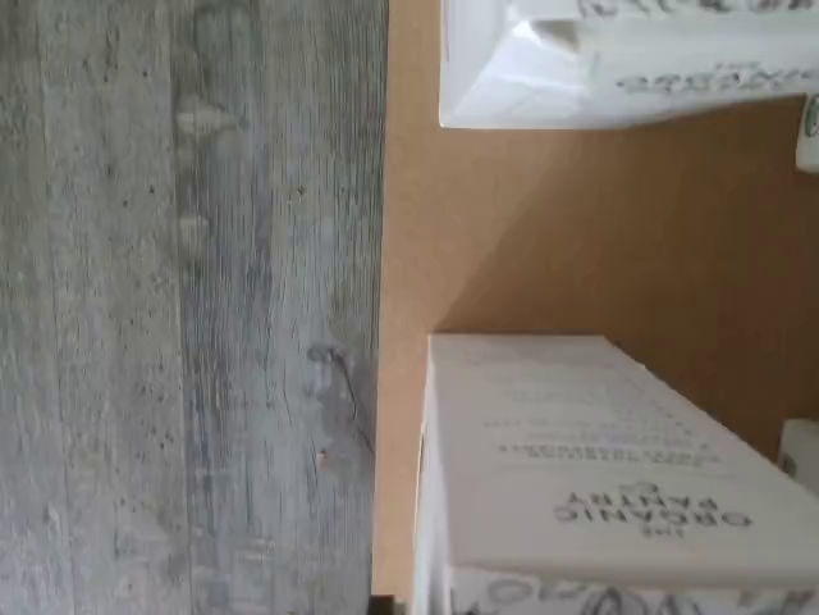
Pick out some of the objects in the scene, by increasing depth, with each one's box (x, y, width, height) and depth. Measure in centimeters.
- white cardboard box: [439, 0, 380, 128]; 11.7 cm
- white cardboard box: [412, 334, 407, 281]; 13.7 cm
- brown cardboard sheet: [374, 0, 445, 597]; 27.7 cm

